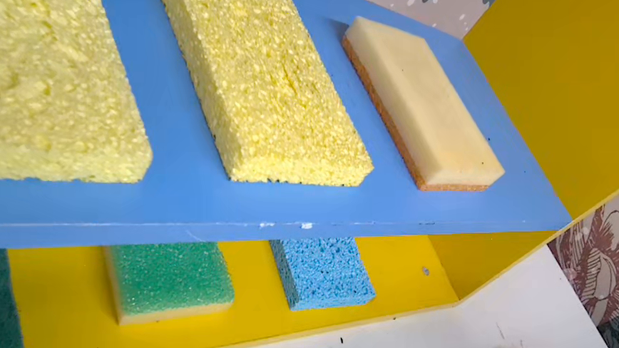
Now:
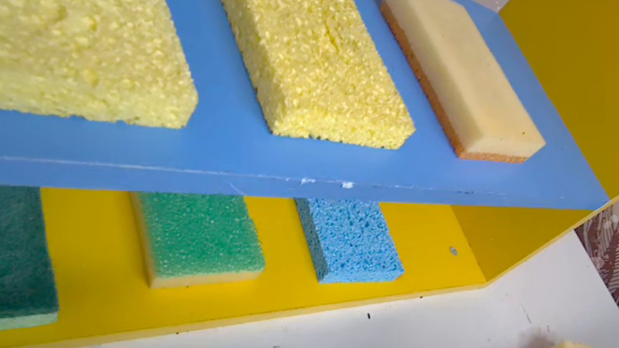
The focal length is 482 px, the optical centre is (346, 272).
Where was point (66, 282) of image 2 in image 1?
[32, 325]
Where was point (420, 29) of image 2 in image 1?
[380, 66]
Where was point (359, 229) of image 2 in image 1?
[330, 256]
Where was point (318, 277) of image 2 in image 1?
[289, 304]
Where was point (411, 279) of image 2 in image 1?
[383, 302]
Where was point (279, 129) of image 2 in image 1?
[237, 175]
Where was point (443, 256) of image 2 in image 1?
[416, 277]
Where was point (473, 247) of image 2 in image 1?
[446, 266]
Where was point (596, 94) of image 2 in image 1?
[556, 118]
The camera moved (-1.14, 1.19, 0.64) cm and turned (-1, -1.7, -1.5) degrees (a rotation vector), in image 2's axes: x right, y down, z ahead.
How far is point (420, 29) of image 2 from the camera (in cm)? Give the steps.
Match in image 1: (380, 66)
Lens distortion: small, but non-square pixels can throw off triangulation
Estimated depth ≈ 28.7 cm
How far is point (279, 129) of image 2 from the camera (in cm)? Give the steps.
Match in image 1: (237, 175)
Lens distortion: small, but non-square pixels can throw off triangulation
Estimated depth ≈ 19.6 cm
